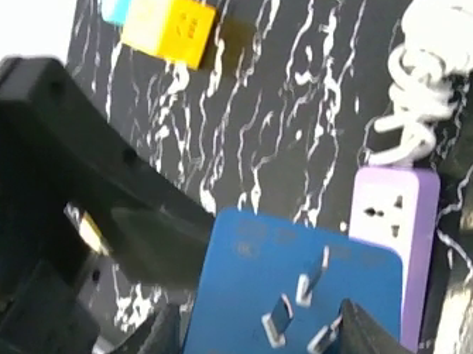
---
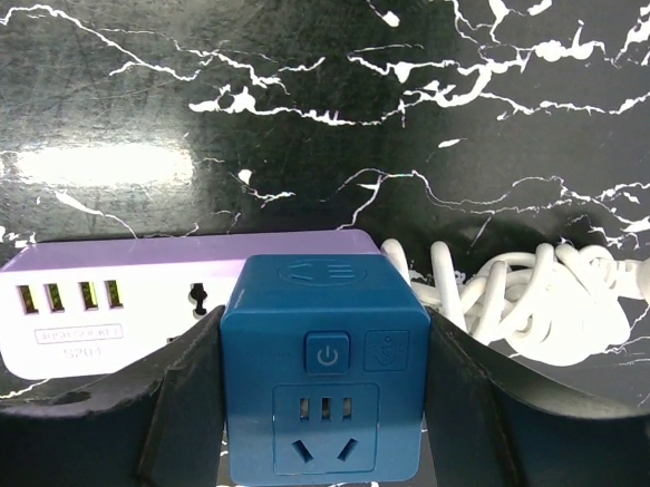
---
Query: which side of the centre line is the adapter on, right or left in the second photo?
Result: left
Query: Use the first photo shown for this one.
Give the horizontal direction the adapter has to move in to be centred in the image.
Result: left
